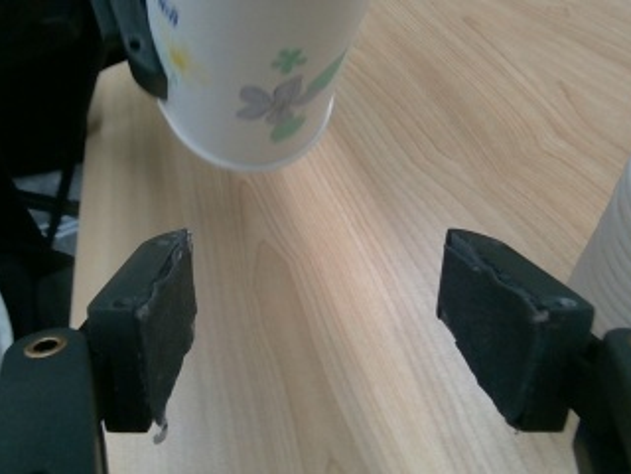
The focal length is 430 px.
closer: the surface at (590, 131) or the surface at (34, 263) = the surface at (590, 131)
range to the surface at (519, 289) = 8 cm
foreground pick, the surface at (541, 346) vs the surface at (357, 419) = the surface at (541, 346)
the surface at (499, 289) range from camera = 8 cm
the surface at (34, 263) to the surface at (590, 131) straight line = 42 cm
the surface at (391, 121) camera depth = 31 cm
